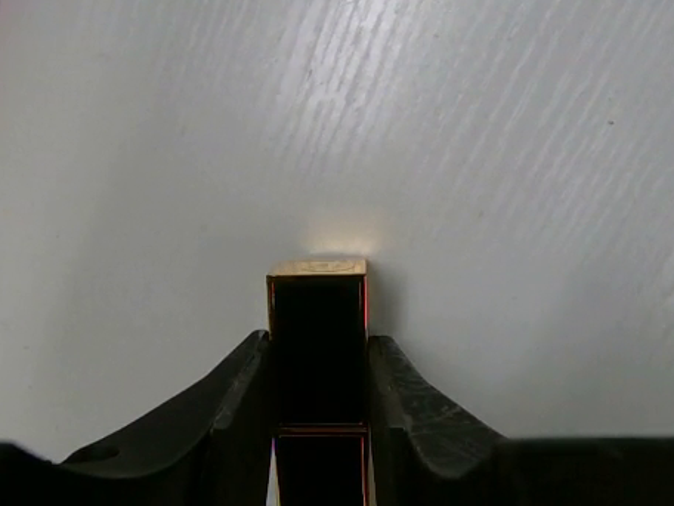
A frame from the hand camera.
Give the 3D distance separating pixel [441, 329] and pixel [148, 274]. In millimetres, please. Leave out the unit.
85
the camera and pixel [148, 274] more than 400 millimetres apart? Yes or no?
no
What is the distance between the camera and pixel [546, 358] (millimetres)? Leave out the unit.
143
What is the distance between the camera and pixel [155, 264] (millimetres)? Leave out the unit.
168
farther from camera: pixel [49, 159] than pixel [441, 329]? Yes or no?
yes
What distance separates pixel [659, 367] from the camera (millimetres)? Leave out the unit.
136
